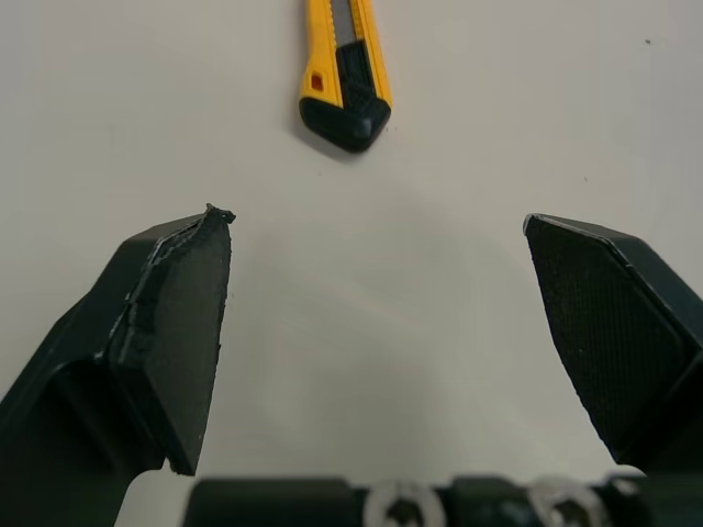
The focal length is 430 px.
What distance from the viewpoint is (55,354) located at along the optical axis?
0.175 ft

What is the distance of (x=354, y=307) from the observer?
0.389 feet

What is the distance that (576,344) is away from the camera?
0.079m

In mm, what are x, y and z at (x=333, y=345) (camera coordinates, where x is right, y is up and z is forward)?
(-4, -22, 112)

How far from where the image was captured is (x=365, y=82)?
153 mm

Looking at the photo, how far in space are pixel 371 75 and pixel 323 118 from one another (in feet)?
0.088

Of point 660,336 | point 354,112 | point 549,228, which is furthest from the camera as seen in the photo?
point 354,112

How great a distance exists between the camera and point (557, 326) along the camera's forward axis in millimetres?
86

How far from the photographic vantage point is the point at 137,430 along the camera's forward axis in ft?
0.195

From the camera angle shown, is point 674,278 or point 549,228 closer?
point 674,278

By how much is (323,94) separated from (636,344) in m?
0.121

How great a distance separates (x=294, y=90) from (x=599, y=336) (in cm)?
13.5

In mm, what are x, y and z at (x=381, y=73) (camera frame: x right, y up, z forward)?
(12, 69, 158)

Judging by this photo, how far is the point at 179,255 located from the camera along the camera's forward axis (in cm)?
6.8

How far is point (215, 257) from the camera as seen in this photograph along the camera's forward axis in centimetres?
8.8

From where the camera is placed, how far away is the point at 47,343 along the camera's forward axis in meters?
0.055

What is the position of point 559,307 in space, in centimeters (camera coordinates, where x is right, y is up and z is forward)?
(4.2, -0.9, 8.5)

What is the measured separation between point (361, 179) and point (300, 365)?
0.230 ft

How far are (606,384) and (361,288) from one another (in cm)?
6.7

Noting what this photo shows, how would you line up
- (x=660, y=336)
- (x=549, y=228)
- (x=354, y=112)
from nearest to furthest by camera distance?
1. (x=660, y=336)
2. (x=549, y=228)
3. (x=354, y=112)

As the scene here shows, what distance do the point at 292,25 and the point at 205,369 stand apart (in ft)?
0.499

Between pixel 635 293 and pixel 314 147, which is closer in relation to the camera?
pixel 635 293

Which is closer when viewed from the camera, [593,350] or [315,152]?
[593,350]
